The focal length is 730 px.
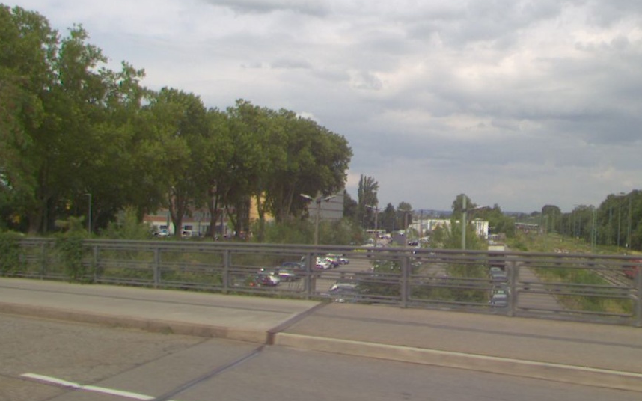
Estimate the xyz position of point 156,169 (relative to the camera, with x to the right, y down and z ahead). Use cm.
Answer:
(-1586, -286, 7419)

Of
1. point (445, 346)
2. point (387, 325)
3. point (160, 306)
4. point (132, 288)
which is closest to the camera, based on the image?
point (445, 346)

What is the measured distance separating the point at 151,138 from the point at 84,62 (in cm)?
1124

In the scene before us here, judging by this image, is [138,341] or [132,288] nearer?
[138,341]

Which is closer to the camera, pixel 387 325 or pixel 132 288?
pixel 387 325

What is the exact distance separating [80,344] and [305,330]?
3028mm

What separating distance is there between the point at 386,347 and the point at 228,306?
510cm

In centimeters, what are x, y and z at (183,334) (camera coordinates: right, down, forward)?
(-202, 194, 1121)

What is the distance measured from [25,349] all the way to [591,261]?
26.3ft

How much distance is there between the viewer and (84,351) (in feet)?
31.0

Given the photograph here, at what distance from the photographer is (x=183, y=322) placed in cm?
1144

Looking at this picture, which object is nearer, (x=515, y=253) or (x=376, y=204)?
(x=515, y=253)

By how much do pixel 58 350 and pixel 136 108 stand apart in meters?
69.4

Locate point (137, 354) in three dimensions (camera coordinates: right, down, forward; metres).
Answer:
(-2.25, 1.84, 9.37)

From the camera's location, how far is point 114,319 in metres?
12.3

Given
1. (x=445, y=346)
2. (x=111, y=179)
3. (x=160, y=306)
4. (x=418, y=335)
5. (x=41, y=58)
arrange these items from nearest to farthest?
1. (x=445, y=346)
2. (x=418, y=335)
3. (x=160, y=306)
4. (x=41, y=58)
5. (x=111, y=179)

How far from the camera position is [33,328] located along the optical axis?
11775mm

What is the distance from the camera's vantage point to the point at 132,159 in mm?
73159

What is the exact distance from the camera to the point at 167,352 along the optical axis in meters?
9.60

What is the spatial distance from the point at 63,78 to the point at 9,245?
169 ft

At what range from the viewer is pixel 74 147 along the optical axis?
68.2 m

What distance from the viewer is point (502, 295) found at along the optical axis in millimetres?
11814

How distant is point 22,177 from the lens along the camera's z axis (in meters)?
24.6
